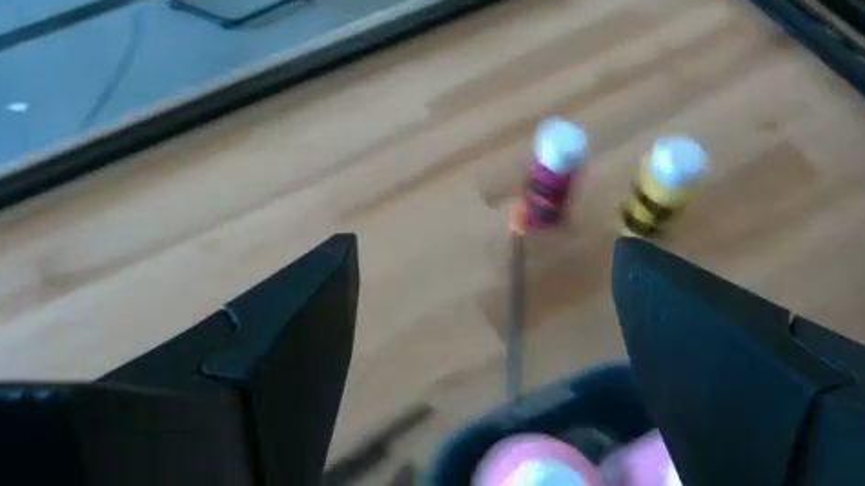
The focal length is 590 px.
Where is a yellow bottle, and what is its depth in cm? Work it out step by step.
Position in the image: (672, 168)
Edges: (639, 175), (684, 203)
Size in pixels = √((684 − 639)² + (203 − 175)²) = 53 px
True size ≈ 3.2 cm
Depth = focal length × true size ÷ size in pixels = 590 × 3.2 ÷ 53 = 35.6 cm
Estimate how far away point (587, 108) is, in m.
0.50
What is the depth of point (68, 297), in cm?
42.2
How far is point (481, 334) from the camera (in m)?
0.40
